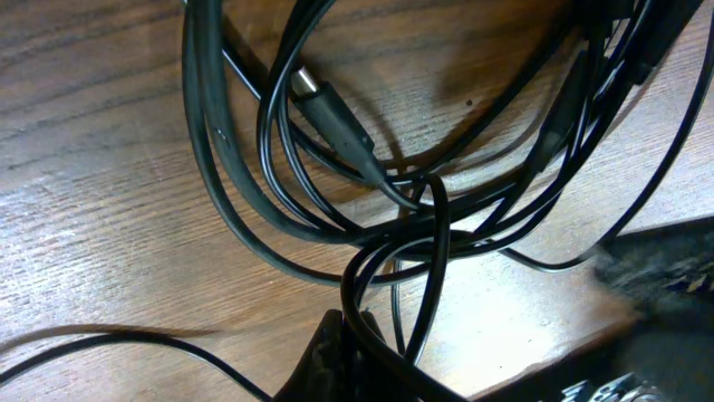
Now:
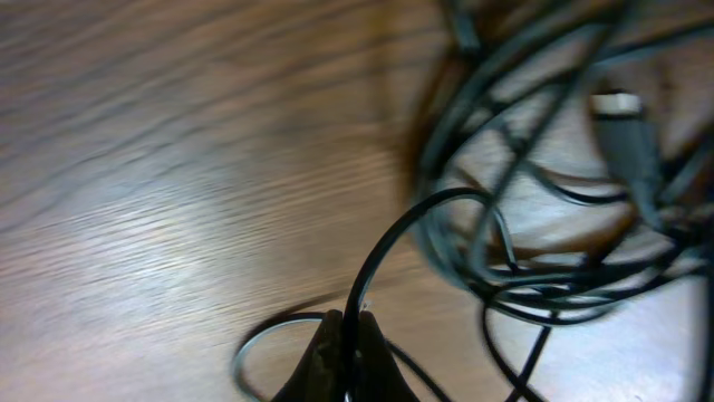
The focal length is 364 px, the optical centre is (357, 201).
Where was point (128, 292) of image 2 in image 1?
out of view
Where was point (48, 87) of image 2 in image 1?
out of view
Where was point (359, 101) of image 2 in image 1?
[168, 118]
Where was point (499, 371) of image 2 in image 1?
hidden
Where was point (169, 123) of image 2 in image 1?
out of view
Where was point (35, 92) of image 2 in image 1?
out of view
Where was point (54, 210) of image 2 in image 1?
out of view
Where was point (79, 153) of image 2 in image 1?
out of view
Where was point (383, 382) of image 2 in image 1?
on the gripper
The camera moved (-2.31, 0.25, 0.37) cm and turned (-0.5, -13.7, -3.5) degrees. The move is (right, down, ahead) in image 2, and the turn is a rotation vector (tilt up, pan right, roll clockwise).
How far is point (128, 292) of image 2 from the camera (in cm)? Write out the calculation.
Same point in image 1: out of view, so can't triangulate
Estimated depth ~ 12.8 cm
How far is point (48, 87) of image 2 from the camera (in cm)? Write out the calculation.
Same point in image 1: out of view, so can't triangulate
Estimated depth ~ 8.2 cm
